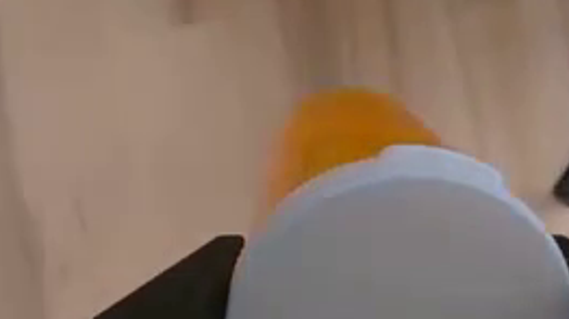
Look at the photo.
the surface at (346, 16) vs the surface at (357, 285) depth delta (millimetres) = 233
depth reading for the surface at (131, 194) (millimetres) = 295
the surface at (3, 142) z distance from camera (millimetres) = 286
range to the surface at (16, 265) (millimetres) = 287
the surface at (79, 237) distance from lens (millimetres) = 291
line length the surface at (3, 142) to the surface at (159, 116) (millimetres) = 61
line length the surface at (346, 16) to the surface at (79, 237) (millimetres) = 148
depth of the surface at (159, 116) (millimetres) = 298
